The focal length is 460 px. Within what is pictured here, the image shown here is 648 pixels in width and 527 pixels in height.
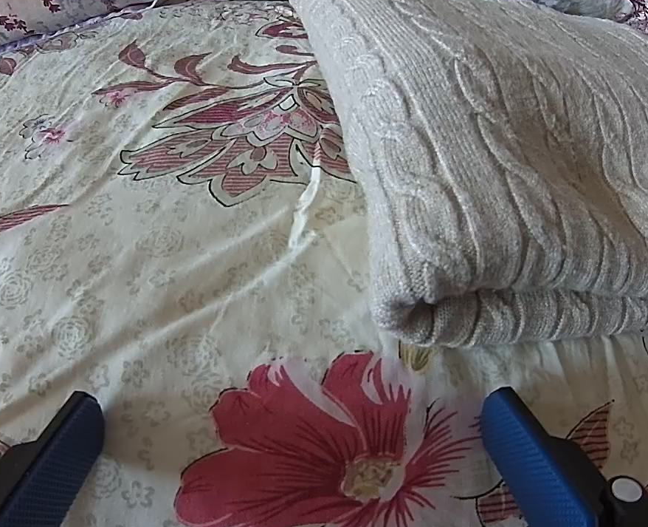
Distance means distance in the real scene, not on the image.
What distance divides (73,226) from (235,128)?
79 mm

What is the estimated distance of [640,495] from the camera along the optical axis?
5.9 centimetres

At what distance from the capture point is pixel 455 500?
97 mm

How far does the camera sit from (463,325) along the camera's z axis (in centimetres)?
11.5

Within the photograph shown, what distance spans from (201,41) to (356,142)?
169mm

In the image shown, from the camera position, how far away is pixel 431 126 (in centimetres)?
11.2

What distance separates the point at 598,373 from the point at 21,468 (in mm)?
155

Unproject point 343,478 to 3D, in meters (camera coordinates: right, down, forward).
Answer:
(0.005, 0.052, 0.101)

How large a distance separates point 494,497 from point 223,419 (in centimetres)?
7.2

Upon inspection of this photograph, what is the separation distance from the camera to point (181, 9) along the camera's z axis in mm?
260

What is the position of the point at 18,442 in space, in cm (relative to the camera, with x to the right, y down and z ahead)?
(-8.3, 4.9, 9.6)

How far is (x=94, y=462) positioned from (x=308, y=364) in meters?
0.062

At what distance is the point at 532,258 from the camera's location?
4.00 inches

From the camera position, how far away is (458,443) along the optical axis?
10.7 cm

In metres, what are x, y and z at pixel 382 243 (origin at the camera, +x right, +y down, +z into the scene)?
(0.014, -0.005, 0.106)

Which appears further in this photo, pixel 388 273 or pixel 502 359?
pixel 502 359

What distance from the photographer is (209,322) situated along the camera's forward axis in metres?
0.124

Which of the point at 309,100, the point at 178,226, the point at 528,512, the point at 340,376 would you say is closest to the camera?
the point at 528,512

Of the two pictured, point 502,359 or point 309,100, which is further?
point 309,100

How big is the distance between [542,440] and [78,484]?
10.3 centimetres

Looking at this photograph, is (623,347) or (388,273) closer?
(388,273)

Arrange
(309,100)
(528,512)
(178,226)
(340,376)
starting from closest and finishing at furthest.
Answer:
1. (528,512)
2. (340,376)
3. (178,226)
4. (309,100)

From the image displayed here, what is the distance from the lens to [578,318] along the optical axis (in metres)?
0.120
